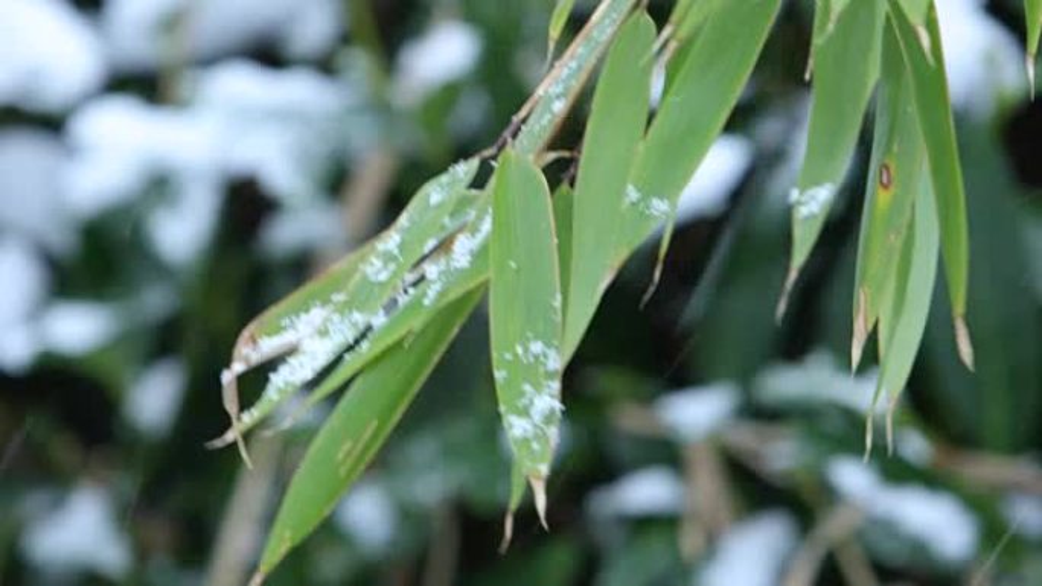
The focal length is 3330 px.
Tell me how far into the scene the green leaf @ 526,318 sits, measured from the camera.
0.938 m
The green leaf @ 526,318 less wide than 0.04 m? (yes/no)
yes
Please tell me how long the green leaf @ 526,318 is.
0.105 m
